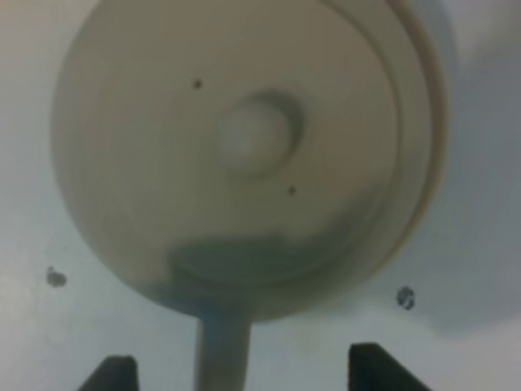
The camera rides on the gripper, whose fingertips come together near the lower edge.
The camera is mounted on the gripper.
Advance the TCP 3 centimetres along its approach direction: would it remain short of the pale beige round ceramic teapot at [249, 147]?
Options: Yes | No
Yes
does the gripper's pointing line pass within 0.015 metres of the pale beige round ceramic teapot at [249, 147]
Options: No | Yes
No
